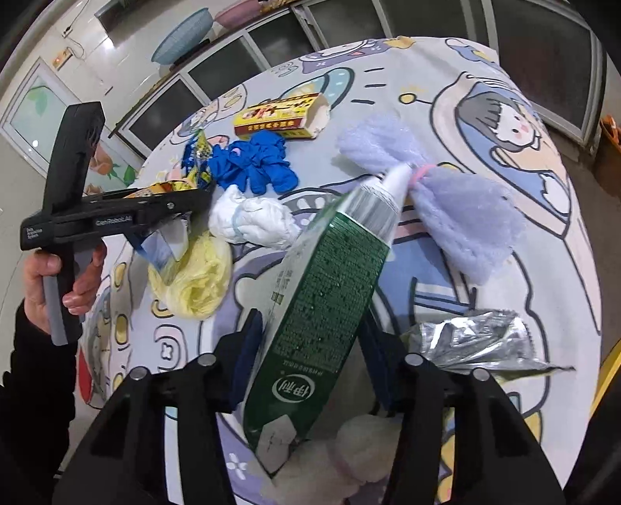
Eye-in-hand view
**farther from camera: point (x=229, y=281) or point (x=286, y=331)?
A: point (x=229, y=281) B: point (x=286, y=331)**
A

**Measure how far point (x=306, y=105) and point (x=322, y=328) are from each other.
A: 225 mm B: 518 mm C: 148 mm D: 341 mm**
A

**Depth estimate for point (x=295, y=404), please.
A: 21 mm B: 34 mm C: 55 mm D: 88 mm**
D

**In this picture, how far from the camera is point (x=308, y=458)?
A: 65 mm B: 105 mm**
B

**Tell me the distance between the camera and point (x=322, y=328).
A: 94 mm B: 185 mm**
A

**What is the distance between the camera and point (x=306, y=105)?
A: 95 mm B: 145 mm C: 220 mm**
C

**Could you estimate how far point (x=227, y=329) is from the camera?
A: 373 mm B: 175 mm C: 82 mm D: 793 mm**
B

**What's the spatial distance between point (x=286, y=331) and point (x=229, y=281)?
A: 247 mm B: 60 mm C: 503 mm D: 121 mm**
D

